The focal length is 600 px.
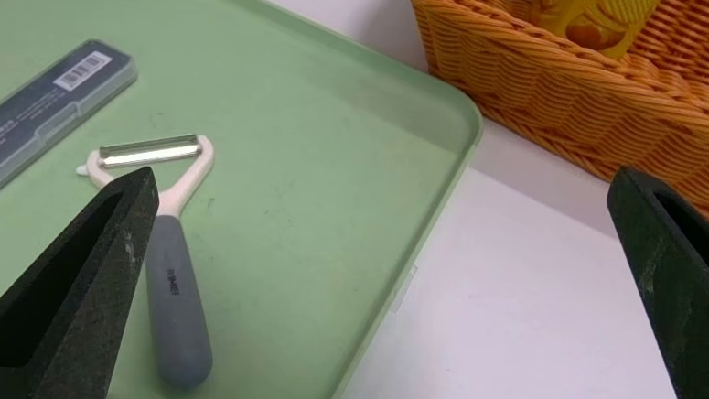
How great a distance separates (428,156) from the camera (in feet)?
1.168

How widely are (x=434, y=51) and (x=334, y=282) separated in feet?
0.528

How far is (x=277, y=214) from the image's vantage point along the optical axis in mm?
312

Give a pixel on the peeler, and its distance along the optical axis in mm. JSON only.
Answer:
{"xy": [174, 281], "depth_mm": 254}

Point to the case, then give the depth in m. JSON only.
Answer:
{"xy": [33, 121], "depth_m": 0.304}

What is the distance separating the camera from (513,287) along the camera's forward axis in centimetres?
31.1

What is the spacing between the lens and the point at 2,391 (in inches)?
2.58

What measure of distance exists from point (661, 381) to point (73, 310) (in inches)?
11.55

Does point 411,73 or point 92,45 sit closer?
point 92,45

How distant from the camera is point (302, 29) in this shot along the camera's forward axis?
1.322 ft

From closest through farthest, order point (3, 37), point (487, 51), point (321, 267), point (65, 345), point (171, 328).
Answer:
point (65, 345)
point (171, 328)
point (321, 267)
point (487, 51)
point (3, 37)

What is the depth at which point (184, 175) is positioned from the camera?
0.307 m

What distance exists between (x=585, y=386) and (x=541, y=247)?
7.9 cm

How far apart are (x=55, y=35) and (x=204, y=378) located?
0.252 meters

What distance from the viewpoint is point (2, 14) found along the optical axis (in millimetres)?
372

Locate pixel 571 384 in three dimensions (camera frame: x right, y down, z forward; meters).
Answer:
(0.102, 0.088, 0.283)

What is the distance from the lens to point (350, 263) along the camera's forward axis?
302 millimetres

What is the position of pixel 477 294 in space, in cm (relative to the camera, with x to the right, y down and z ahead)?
(6.2, 4.9, 30.5)

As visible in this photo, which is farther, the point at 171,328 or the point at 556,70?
the point at 556,70

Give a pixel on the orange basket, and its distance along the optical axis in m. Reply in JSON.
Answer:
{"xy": [563, 98], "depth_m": 0.331}
